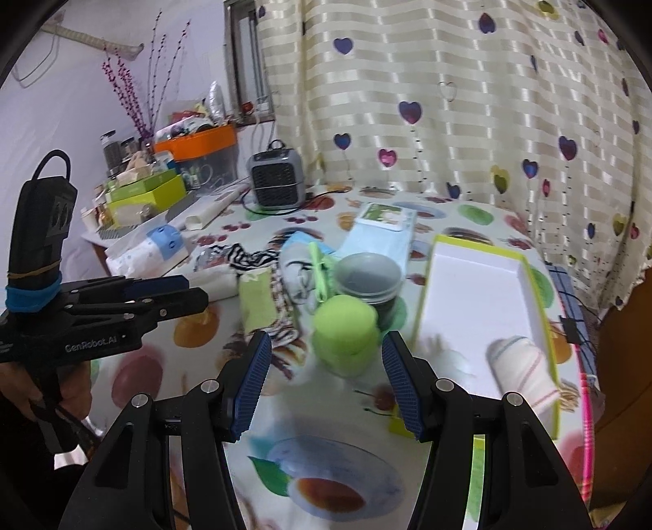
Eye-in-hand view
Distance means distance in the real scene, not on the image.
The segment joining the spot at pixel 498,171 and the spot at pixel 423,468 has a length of sixty-seven centimetres.
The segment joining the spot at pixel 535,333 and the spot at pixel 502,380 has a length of ten centimetres.
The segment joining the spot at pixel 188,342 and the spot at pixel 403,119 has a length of sixty-seven centimetres.
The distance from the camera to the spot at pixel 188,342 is twenty-six centimetres.
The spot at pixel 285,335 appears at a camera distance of twenty-five centimetres.
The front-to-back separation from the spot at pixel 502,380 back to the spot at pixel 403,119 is thirty-seven centimetres.
